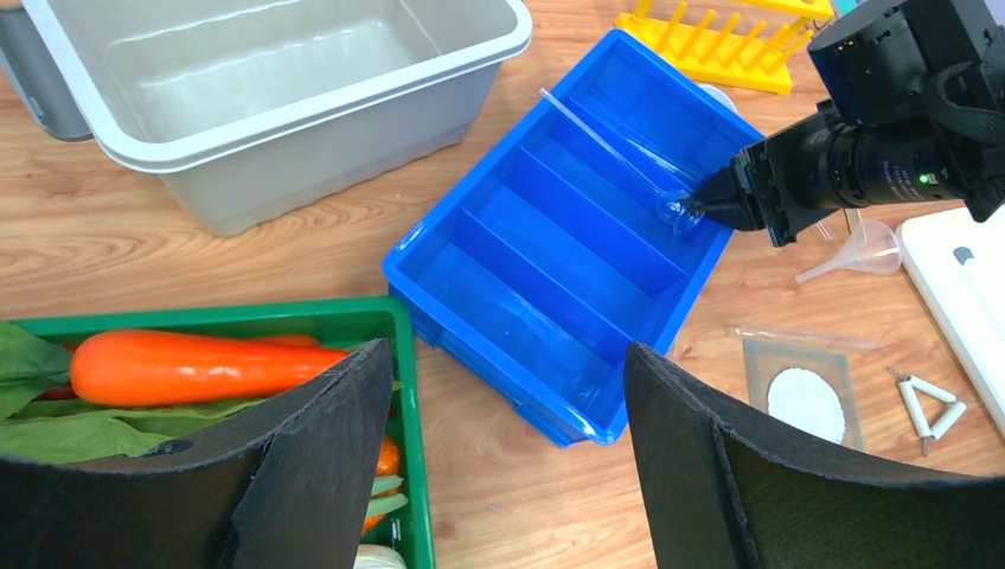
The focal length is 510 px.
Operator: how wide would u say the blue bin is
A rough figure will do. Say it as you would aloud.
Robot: one hundred ninety-six millimetres
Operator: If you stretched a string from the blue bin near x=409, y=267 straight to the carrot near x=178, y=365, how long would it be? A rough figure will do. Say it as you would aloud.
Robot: one hundred fifty-seven millimetres
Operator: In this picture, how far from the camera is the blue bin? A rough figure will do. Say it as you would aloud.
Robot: three hundred seventy-nine millimetres
